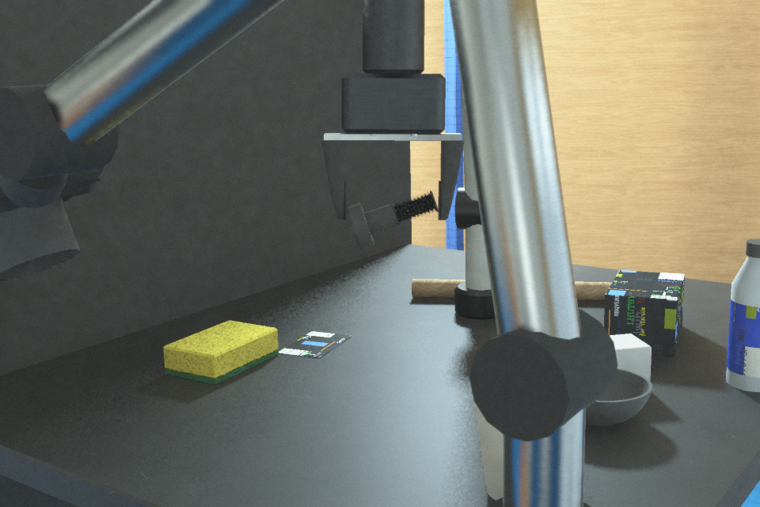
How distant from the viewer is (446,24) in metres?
2.43

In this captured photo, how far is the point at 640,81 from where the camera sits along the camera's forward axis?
3462 millimetres

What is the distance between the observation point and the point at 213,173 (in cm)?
125.1

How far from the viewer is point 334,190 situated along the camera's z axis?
80.7cm

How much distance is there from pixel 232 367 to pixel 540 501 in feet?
1.59

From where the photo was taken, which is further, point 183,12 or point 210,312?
point 210,312

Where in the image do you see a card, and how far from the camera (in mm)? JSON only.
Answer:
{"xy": [315, 344], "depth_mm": 1102}

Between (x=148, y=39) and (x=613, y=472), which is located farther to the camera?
(x=613, y=472)

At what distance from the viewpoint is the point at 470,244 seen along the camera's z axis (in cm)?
118.6

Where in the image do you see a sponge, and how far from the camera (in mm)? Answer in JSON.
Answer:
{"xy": [221, 352], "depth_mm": 987}

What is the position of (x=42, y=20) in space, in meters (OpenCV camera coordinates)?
(-0.361, -0.249, 1.022)

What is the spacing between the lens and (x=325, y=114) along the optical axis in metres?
1.43

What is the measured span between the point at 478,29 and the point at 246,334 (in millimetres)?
574

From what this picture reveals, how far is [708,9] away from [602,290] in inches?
97.69

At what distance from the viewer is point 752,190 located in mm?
3497

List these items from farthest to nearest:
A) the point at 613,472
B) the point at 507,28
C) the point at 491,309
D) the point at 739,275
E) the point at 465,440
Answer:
the point at 491,309
the point at 739,275
the point at 465,440
the point at 613,472
the point at 507,28

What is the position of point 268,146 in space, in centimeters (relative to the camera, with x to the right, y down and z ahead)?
(-15.5, -15.0, 133.2)

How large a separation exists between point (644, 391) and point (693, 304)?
1.324 feet

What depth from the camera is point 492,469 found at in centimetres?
71.4
